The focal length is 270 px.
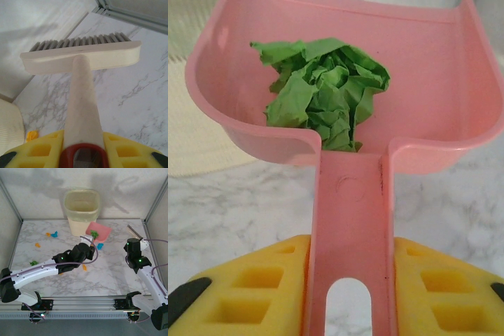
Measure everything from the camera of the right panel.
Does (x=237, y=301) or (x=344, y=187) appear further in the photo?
(x=344, y=187)

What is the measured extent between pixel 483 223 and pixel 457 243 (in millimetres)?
63

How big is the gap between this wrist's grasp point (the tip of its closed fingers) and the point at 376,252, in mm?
16

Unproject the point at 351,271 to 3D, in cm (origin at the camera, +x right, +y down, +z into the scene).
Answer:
(0.5, 3.0, 7.9)

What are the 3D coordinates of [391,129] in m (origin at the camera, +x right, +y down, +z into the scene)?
(0.028, -0.020, 0.140)

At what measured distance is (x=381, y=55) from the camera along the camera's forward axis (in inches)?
6.17

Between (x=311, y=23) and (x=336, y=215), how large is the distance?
128 millimetres

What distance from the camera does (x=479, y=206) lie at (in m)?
0.437

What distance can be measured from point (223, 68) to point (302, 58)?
4.0 cm

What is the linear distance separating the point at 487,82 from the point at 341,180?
0.091 meters

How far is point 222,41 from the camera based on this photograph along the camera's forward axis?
0.430 feet

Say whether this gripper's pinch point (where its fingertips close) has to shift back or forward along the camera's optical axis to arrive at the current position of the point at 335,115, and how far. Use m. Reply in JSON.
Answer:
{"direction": "forward", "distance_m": 0.027}

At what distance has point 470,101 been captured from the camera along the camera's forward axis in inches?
5.55

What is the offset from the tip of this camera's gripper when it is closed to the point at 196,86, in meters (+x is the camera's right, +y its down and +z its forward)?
(-0.055, -0.058, 0.003)

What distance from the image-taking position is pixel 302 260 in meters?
0.078

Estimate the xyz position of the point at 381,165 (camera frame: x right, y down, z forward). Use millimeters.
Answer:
(16, -1, 92)

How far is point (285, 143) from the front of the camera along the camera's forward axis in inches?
3.67

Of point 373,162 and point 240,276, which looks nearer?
point 240,276

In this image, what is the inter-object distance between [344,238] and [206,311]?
0.129 ft

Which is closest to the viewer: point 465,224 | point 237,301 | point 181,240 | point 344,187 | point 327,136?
point 237,301

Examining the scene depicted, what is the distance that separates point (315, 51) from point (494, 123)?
0.081 metres

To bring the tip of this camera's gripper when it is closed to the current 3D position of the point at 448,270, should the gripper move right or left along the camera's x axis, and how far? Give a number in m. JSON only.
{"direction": "right", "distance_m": 0.024}

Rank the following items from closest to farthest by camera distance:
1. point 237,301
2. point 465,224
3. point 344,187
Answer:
1. point 237,301
2. point 344,187
3. point 465,224

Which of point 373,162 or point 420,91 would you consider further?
point 420,91

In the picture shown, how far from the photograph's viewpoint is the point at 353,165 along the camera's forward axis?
0.092 meters

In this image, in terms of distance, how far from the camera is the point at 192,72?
0.333ft

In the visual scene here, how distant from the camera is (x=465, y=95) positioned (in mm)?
145
